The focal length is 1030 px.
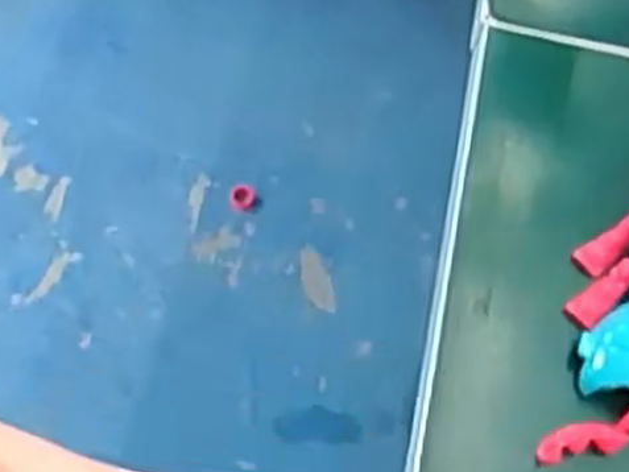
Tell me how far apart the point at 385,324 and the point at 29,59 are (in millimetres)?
637

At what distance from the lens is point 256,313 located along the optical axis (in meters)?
1.224

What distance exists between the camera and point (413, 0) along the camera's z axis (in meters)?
1.558

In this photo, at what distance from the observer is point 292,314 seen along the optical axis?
4.018 feet

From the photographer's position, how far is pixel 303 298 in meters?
1.235

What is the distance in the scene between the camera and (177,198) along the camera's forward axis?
4.110 feet

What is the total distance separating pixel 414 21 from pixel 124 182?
556 millimetres

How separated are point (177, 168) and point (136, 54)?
30.2 cm

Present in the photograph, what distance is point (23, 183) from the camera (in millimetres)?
1246

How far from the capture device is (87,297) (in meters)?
1.185

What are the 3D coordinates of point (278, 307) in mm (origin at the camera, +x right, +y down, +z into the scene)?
(-44, 85, 1226)

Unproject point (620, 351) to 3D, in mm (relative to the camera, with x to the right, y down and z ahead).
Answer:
(102, 39, 365)

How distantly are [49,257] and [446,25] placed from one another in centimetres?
69.9

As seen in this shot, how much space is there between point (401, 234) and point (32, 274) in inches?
17.62

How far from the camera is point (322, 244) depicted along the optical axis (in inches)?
49.42

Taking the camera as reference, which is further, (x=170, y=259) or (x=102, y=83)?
(x=102, y=83)

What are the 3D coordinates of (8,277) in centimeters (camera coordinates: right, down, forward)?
(-36.3, 5.0, 119.4)

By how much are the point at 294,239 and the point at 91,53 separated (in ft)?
1.516

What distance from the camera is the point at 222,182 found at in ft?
4.195
